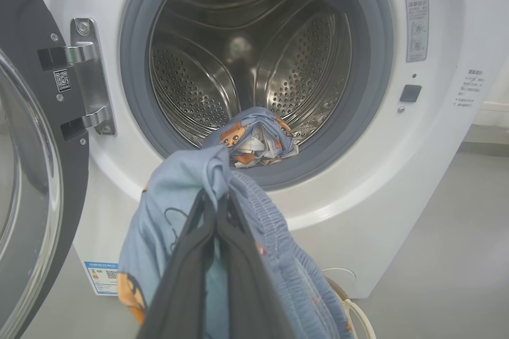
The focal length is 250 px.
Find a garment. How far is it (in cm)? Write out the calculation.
Location: (256, 135)
Edges: (238, 114), (256, 164)
Span in pixels = sqrt((256 - 238)**2 + (164 - 114)**2) = 53 px
Real span ~ 9.0 cm
Distance from the camera = focal length * real span / span in pixels = 250 * 9.0 / 53 = 42.5 cm
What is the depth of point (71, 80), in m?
0.27
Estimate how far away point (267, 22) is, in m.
0.59
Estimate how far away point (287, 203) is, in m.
0.42
